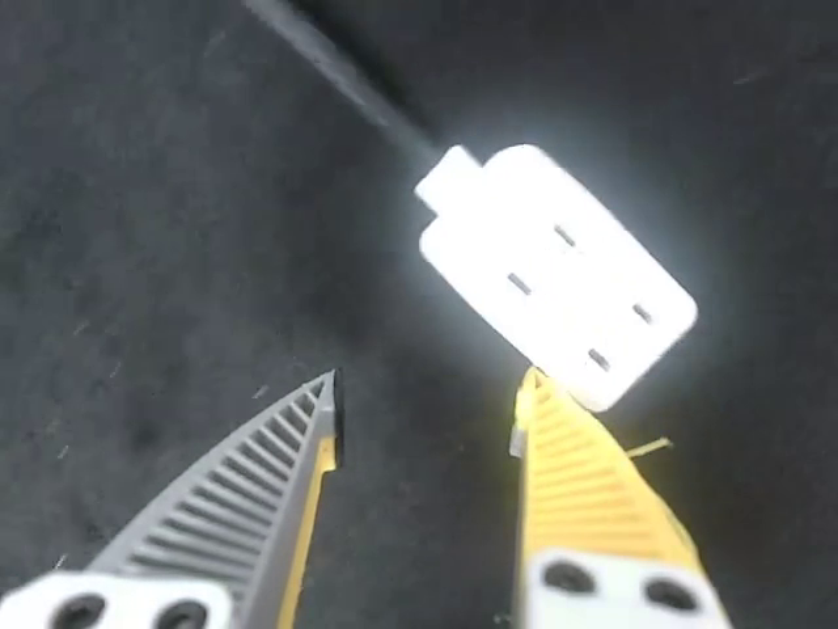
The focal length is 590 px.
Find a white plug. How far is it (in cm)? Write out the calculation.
Pixel: (521, 241)
Opposite edges: (441, 160), (648, 367)
Size in pixels = sqrt((648 - 441)**2 + (367 - 160)**2) = 293 px
Actual size ~ 6.7 cm
Depth = focal length * actual size / size in pixels = 590 * 6.7 / 293 = 13.5 cm
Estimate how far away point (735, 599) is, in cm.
15.2
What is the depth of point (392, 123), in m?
0.127
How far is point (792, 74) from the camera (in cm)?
12.4
